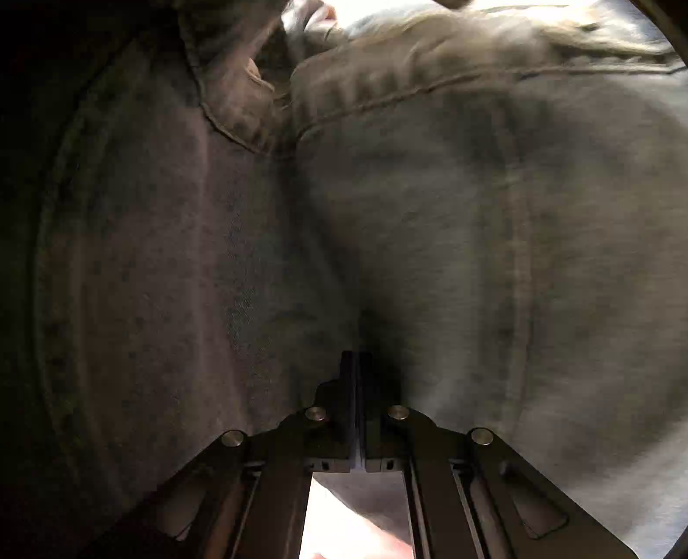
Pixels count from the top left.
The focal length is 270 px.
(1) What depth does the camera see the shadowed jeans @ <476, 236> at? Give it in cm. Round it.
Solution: I'd say 9 cm.
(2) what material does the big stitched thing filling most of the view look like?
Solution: Denim or similar fabric
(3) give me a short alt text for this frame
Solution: Close-up of a dark gripper in front of a shadowed, stitched garment.
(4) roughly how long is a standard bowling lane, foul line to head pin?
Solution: About 60 feet (18 m)
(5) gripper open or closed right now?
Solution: Closed, or very nearly
